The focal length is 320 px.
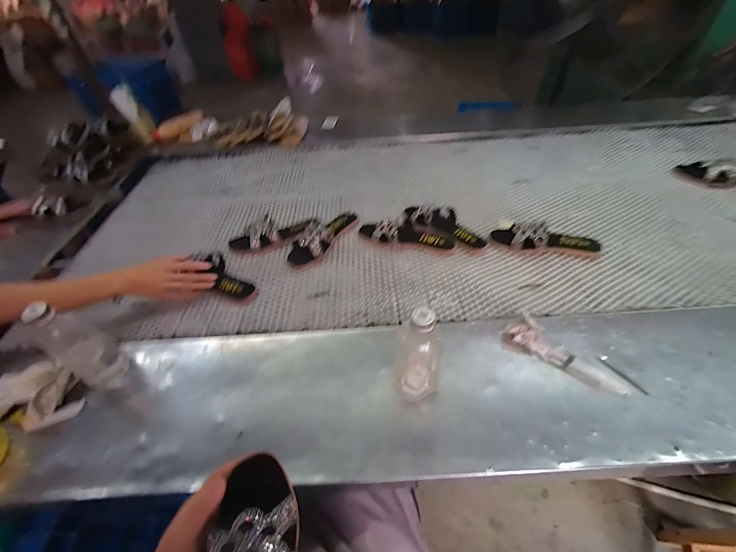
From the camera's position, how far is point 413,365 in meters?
0.44

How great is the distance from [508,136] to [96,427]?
1.45m

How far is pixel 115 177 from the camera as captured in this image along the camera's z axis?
1109 millimetres

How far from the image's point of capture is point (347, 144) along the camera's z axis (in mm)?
1186

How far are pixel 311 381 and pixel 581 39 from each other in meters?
1.72

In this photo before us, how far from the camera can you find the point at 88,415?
1.735ft

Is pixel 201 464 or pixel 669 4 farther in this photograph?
pixel 669 4

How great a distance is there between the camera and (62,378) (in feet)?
1.79

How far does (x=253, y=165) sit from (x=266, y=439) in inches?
38.69

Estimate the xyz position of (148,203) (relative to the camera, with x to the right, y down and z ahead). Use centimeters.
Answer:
(-75.7, -25.0, 111.2)

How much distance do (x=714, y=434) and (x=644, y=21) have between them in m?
1.59

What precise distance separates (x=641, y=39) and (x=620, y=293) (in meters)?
1.32

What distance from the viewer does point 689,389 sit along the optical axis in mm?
505

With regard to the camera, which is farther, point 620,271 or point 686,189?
point 686,189

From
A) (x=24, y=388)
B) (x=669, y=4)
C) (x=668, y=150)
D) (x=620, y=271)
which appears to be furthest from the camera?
(x=669, y=4)

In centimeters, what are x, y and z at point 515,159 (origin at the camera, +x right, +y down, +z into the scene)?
(49.8, -39.4, 108.7)

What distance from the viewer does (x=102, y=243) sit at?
3.268 ft

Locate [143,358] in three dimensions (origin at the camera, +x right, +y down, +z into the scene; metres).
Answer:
(-0.412, 0.152, 0.593)

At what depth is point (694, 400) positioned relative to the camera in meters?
0.49

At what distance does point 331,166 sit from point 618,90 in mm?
1312

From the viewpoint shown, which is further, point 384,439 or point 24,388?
point 24,388

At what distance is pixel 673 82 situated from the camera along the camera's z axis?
4.255 feet

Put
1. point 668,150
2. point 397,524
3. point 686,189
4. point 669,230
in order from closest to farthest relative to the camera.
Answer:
point 397,524, point 669,230, point 686,189, point 668,150
